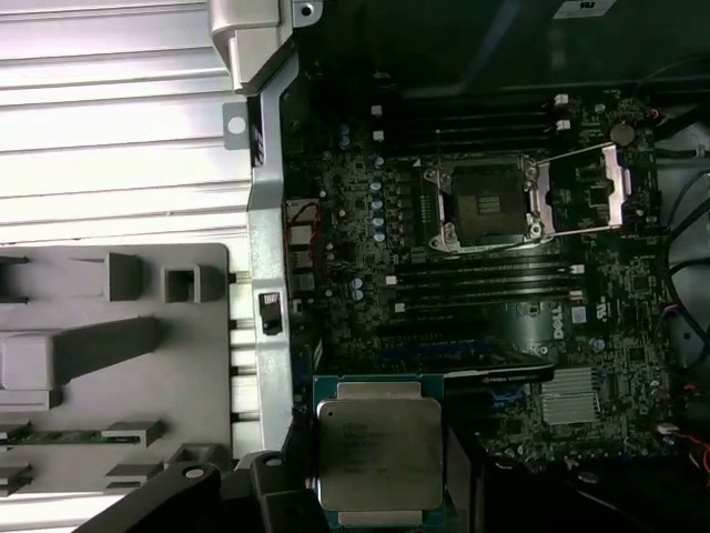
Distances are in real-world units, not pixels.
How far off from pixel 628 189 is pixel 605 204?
0.220ft

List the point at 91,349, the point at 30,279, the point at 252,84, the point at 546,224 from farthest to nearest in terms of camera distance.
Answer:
the point at 30,279 → the point at 546,224 → the point at 91,349 → the point at 252,84

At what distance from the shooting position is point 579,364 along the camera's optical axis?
35.4 cm

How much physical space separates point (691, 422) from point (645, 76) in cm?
28.2

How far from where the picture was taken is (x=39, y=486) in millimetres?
368

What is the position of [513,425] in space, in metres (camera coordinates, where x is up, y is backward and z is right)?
(-0.122, -0.355, 0.130)

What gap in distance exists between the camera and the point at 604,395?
14.03 inches

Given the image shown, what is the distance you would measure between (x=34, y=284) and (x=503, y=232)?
0.395 m

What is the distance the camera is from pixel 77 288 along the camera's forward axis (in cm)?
36.9

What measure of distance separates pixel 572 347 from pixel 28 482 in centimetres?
46.6

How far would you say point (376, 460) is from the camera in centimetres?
14.6

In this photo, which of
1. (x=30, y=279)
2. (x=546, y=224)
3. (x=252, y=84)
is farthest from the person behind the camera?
(x=30, y=279)

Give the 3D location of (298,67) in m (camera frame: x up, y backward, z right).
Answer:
(0.107, -0.226, -0.028)

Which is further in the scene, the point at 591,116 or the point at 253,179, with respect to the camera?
the point at 591,116

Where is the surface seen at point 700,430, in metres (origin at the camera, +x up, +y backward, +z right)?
(-0.127, -0.355, 0.284)

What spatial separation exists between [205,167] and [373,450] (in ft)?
1.004

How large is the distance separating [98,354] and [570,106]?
1.321 ft

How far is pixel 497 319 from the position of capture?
0.357m

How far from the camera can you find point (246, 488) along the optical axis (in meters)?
0.104

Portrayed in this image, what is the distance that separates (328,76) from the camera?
1.023ft

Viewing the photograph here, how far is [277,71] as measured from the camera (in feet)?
0.738

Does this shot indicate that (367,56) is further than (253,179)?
Yes
